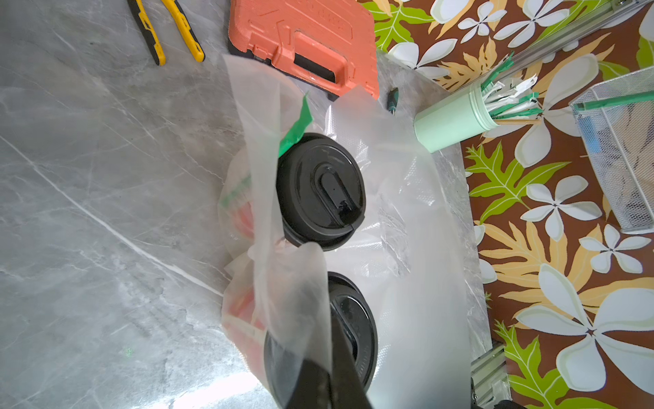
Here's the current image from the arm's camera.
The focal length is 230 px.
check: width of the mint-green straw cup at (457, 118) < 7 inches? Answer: yes
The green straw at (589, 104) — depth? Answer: 45.2 centimetres, roughly.
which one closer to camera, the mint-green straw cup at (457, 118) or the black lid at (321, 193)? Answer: The black lid is closest.
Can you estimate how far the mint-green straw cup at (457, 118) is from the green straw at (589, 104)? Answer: 23.7 centimetres or so.
